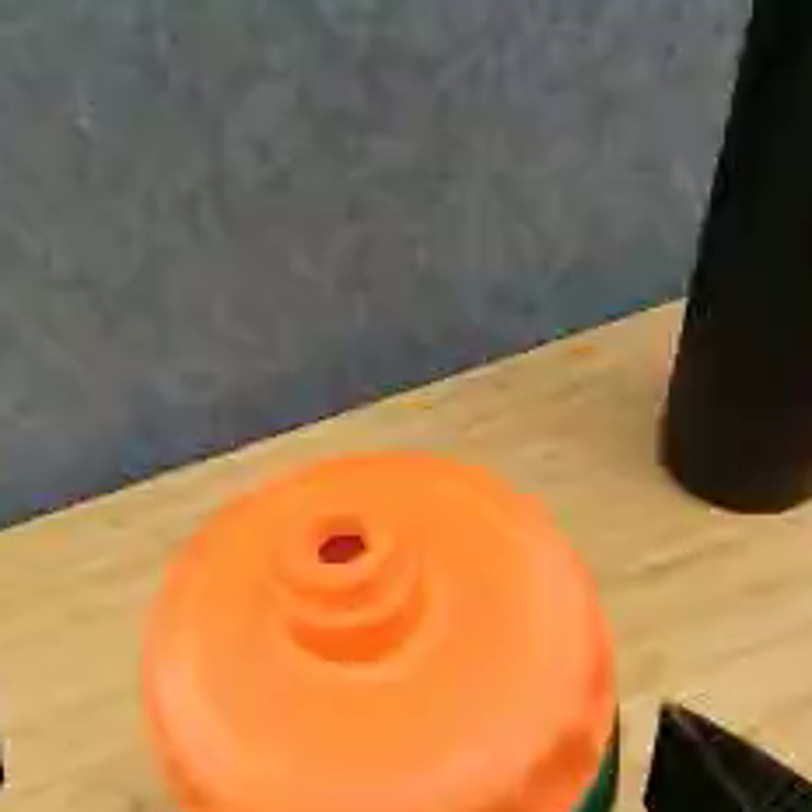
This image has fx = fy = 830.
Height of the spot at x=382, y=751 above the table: 201 millimeters.
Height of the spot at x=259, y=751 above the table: 200 millimeters.
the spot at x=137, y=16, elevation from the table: 193 millimeters.
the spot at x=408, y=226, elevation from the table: 76 millimeters.
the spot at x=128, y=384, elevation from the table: 42 millimeters.
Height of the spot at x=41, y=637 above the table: 0 millimeters.
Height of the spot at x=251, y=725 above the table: 201 millimeters.
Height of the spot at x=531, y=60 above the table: 134 millimeters.
